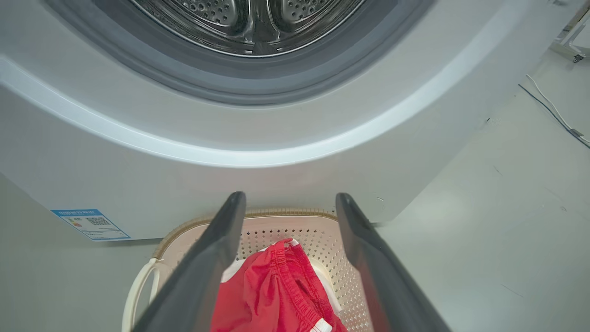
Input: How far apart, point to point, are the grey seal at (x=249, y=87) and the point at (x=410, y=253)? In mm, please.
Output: 440 mm
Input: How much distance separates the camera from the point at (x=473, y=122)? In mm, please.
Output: 258 mm
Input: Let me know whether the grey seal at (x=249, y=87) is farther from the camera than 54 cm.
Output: no
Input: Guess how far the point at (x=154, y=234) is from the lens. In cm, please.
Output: 38.4 cm
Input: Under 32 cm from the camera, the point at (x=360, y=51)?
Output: yes
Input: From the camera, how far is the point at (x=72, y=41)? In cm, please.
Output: 16.5 cm
